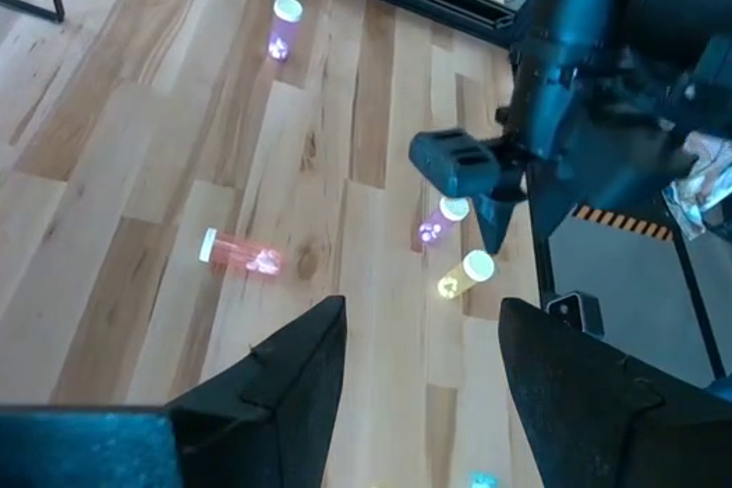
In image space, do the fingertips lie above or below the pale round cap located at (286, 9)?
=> Below.
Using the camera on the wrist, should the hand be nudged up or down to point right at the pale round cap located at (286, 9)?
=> Up.
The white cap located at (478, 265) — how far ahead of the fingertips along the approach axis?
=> 10.5 in.
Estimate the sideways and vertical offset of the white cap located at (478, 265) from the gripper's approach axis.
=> 2.6 in to the right and 3.9 in down.
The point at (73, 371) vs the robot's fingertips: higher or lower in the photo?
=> Lower.
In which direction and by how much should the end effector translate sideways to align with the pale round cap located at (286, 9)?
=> 4.5 in to the left.
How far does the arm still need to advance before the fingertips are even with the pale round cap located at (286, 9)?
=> 15.6 in.
